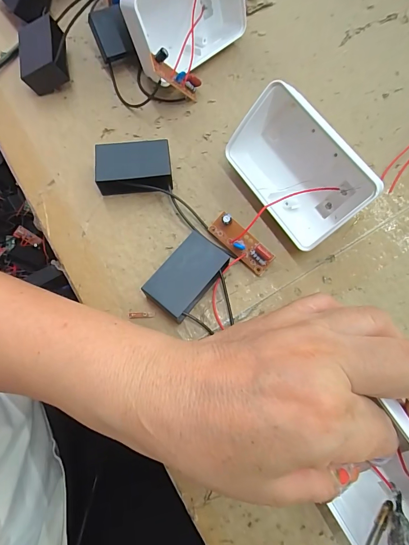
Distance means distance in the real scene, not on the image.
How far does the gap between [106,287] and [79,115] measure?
137mm

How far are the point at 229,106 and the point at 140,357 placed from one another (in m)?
0.198

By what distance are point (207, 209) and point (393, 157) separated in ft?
0.465

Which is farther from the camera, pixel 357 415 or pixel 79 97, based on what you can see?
pixel 79 97

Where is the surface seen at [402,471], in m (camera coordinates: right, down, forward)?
(0.095, 0.096, 0.150)

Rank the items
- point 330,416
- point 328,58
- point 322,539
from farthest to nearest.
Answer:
1. point 328,58
2. point 322,539
3. point 330,416

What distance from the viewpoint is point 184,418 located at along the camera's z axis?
0.399 ft

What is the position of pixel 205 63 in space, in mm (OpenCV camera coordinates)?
(1, -165, 246)

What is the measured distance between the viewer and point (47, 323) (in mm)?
149

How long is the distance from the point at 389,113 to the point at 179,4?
17.9 centimetres

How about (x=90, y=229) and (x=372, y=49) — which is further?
(x=372, y=49)

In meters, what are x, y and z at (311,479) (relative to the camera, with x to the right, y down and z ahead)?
(0.043, 0.084, 0.126)

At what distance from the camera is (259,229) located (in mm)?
211

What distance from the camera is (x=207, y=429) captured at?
0.117m

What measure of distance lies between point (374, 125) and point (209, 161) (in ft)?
0.431

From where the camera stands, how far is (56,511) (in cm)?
28.0

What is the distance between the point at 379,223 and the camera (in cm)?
21.4

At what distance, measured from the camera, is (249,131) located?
8.11 inches

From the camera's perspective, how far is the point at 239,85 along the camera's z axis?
0.246m

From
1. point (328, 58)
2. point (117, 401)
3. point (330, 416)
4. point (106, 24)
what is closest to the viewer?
point (330, 416)

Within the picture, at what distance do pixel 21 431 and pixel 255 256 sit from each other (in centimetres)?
24.0

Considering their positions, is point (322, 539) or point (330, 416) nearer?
point (330, 416)

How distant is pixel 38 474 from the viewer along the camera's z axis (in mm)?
265
